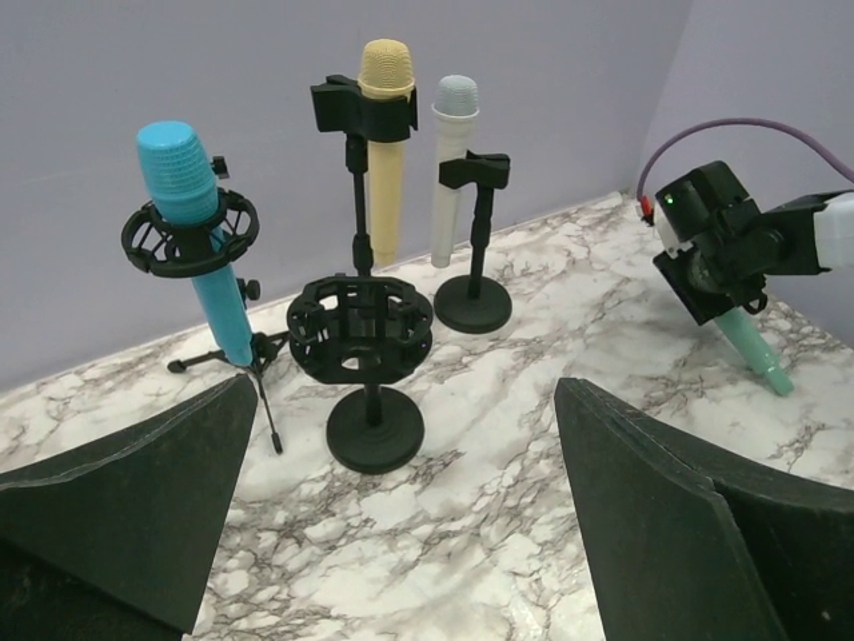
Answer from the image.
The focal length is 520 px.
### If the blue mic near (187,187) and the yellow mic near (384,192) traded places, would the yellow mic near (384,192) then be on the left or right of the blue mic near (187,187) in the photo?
Left.

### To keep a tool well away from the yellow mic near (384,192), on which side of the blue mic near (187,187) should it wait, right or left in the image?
Left.

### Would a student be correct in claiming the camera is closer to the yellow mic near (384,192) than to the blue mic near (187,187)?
No.

